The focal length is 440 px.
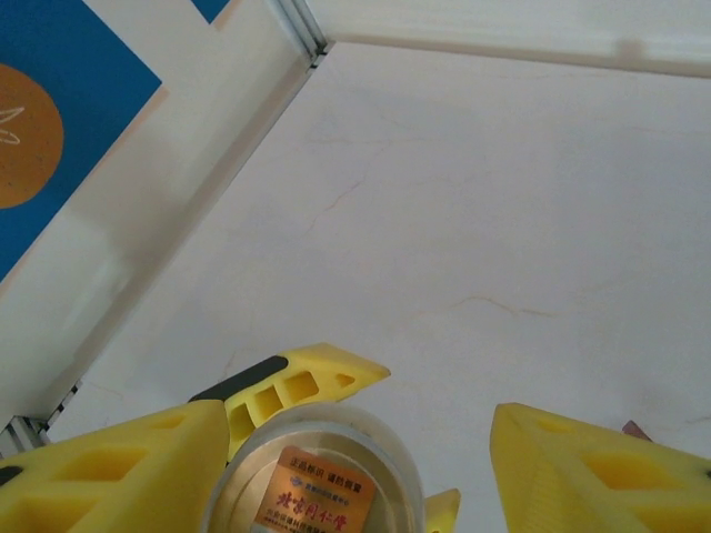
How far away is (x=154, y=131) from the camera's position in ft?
1.996

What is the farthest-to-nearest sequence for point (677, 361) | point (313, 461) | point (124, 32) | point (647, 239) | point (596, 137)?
point (124, 32), point (596, 137), point (647, 239), point (677, 361), point (313, 461)

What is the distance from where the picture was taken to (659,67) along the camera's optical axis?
44.9 cm

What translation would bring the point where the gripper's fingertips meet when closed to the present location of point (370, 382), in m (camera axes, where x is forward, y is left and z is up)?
(0.062, -0.005, -0.008)

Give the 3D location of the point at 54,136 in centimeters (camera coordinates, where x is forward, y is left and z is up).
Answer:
(52.0, 35.9, 15.7)

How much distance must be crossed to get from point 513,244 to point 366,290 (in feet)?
0.510

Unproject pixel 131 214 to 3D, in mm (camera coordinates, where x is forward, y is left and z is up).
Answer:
(625, 319, 74)

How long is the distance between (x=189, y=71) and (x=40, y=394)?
0.506 meters

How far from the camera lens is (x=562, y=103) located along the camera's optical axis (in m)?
0.468

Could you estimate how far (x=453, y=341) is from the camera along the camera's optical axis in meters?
0.402

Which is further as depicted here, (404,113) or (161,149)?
(161,149)

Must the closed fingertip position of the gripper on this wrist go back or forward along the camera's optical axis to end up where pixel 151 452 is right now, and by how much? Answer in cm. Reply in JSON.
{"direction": "back", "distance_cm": 2.5}

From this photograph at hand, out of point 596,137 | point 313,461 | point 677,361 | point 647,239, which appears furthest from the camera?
point 596,137

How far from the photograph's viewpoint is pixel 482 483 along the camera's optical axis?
342mm

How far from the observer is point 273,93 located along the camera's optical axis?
73.4cm

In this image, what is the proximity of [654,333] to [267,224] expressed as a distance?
1.419 feet

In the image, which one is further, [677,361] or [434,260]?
[434,260]

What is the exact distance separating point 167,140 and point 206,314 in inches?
10.57

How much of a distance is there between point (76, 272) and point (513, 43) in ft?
2.109

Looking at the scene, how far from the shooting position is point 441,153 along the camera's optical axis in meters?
0.506

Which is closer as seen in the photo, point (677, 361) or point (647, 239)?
point (677, 361)

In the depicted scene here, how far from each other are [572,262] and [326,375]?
31.5 cm

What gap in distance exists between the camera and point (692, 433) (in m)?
0.304

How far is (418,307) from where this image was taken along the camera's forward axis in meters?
0.432

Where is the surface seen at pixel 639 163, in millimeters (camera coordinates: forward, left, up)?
(404, -267, 96)

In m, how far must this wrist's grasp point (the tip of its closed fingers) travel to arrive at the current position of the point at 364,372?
0.062

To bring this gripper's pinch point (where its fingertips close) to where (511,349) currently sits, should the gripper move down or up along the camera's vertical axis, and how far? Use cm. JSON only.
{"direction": "down", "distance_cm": 3.8}
